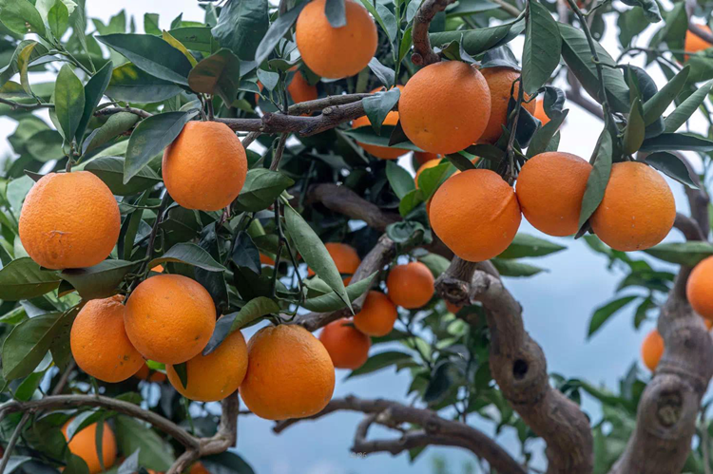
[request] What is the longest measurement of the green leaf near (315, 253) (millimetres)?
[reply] 105 mm
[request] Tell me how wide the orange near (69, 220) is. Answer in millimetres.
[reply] 76 mm
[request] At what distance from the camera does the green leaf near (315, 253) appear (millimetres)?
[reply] 843 mm
